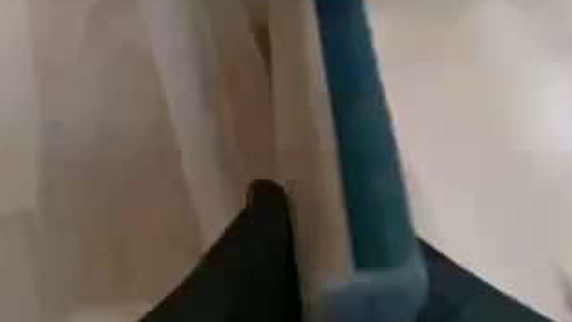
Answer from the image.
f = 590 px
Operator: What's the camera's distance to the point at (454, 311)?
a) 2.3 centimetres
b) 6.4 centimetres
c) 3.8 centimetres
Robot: b
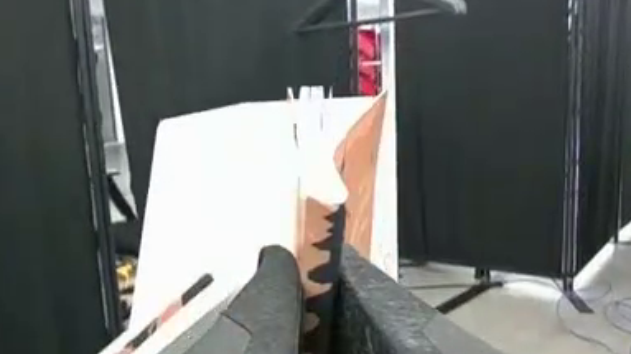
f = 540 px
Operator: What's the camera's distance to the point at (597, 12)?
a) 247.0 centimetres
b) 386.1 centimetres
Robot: a
